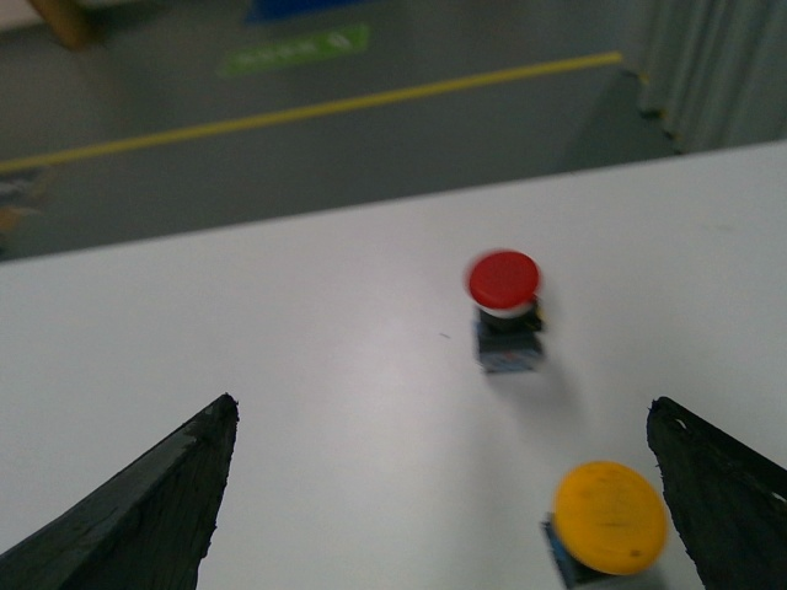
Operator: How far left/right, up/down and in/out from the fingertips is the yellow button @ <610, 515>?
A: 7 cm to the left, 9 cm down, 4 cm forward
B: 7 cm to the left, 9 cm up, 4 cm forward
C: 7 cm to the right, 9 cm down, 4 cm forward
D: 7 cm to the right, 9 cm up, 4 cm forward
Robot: C
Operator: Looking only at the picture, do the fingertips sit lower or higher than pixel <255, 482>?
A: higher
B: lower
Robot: A
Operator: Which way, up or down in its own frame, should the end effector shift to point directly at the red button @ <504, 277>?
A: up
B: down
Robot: B
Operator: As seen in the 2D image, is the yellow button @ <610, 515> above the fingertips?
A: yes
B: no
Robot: B
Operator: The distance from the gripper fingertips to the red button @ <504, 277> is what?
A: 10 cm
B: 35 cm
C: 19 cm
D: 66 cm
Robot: C
